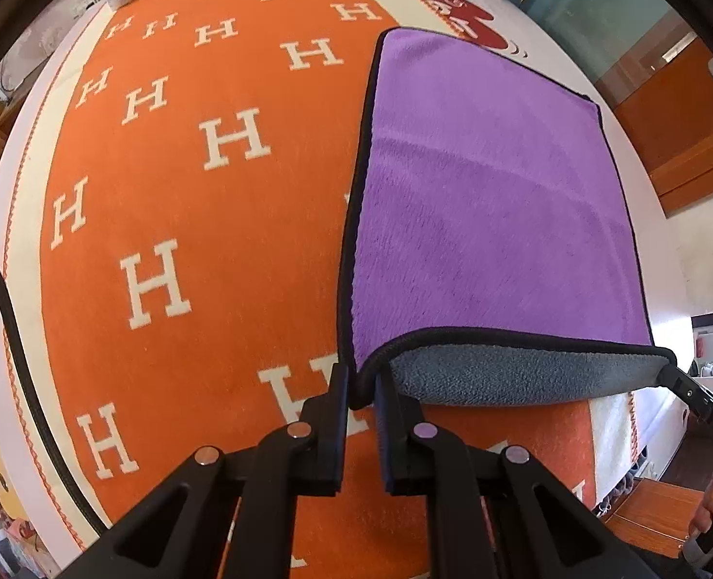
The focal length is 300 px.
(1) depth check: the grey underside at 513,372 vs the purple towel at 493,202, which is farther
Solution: Depth comparison of the grey underside at 513,372 and the purple towel at 493,202: the farther is the purple towel.
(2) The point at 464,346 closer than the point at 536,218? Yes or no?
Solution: Yes
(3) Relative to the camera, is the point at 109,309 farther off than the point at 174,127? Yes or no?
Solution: No
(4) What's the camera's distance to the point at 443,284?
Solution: By my estimate, the point at 443,284 is 0.163 m from the camera.
